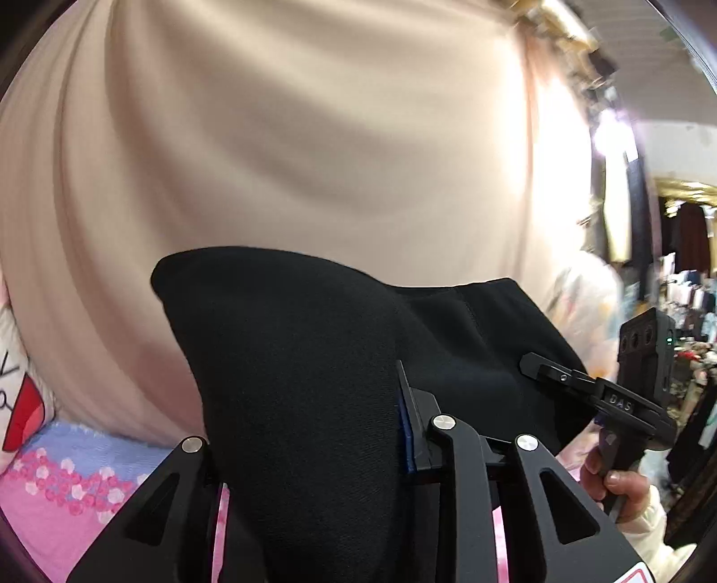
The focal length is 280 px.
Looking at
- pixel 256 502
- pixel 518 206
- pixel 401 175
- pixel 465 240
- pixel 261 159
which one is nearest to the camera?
pixel 256 502

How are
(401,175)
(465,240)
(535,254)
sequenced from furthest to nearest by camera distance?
(535,254), (465,240), (401,175)

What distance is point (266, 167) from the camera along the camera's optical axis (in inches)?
10.41

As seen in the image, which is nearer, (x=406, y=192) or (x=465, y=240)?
(x=406, y=192)

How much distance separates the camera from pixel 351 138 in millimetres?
298

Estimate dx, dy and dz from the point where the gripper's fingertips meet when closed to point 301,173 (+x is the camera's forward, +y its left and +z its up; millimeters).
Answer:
(155, 66, 179)

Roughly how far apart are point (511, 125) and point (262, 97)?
506 mm

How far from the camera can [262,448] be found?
0.075 m

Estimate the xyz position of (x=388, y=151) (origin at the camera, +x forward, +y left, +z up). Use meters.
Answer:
(0.330, -0.036, 0.200)

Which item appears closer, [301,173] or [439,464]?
[439,464]

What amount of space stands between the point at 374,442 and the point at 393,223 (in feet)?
1.061

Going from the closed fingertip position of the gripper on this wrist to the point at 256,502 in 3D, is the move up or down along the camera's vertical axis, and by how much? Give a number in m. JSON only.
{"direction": "down", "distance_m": 0.024}

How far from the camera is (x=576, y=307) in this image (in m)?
0.626

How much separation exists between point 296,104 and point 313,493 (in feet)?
1.103

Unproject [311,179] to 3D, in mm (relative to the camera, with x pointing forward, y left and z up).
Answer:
(293, 56, 140)

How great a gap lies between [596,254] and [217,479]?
38.77 inches

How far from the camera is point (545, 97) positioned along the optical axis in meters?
0.477

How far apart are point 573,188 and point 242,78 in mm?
884

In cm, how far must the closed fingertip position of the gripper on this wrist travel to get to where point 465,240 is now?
39.2

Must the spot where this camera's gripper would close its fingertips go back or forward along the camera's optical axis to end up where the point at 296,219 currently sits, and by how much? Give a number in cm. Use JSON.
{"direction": "forward", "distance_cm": 17.0}

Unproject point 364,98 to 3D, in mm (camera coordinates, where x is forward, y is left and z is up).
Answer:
(292, -4, 264)

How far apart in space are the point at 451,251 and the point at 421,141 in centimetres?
18.2

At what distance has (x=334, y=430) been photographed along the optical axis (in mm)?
85

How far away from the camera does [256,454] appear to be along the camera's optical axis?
0.073 meters

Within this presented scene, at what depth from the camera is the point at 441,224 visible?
1.349 feet

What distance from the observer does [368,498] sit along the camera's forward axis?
0.070 metres

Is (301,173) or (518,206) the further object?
(518,206)
